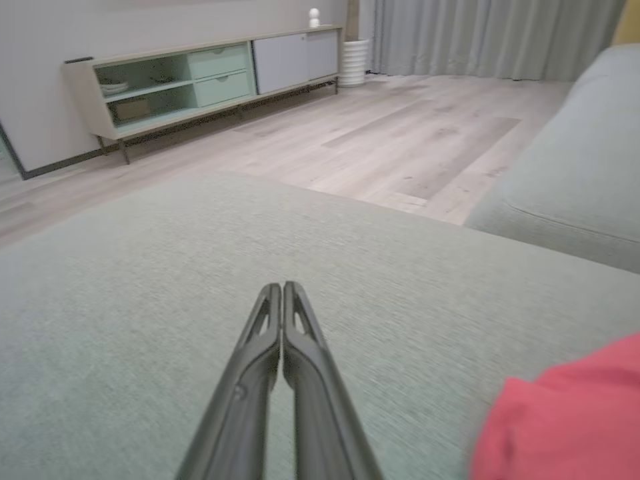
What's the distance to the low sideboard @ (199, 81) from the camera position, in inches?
73.9 inches.
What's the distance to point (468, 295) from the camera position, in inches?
9.6 inches.
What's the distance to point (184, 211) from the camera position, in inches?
15.2 inches.
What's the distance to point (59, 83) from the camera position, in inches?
62.0 inches.
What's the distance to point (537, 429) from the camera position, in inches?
5.1 inches.
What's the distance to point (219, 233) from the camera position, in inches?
13.1 inches.
